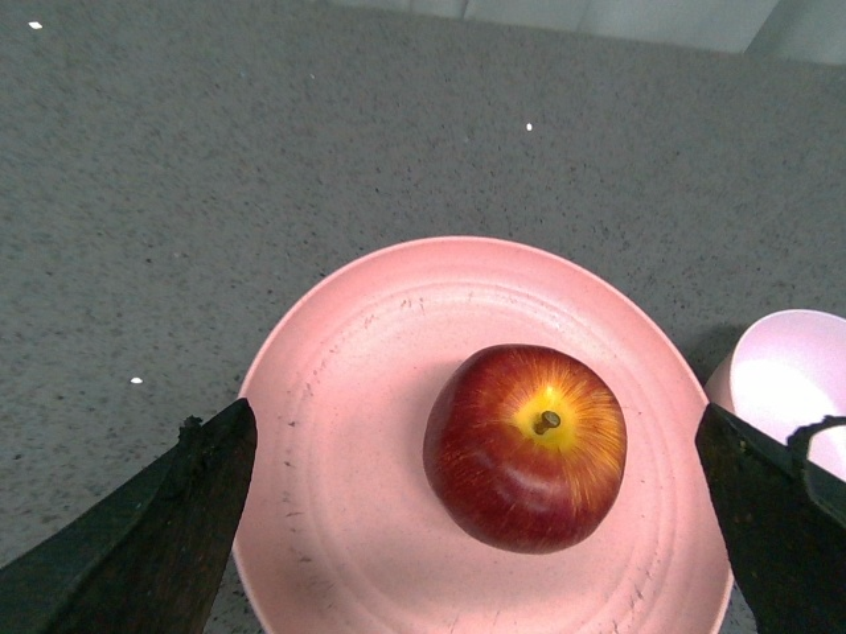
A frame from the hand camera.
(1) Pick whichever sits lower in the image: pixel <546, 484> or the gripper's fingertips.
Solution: Pixel <546, 484>
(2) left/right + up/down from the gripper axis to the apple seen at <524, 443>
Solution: 2.5 cm right, then 6.0 cm down
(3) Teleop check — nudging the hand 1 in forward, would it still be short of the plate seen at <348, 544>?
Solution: Yes
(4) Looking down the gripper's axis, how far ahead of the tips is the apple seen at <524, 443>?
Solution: 5.9 cm
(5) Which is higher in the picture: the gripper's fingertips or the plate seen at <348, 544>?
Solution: The gripper's fingertips
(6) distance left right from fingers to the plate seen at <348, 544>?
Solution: 4.2 cm left
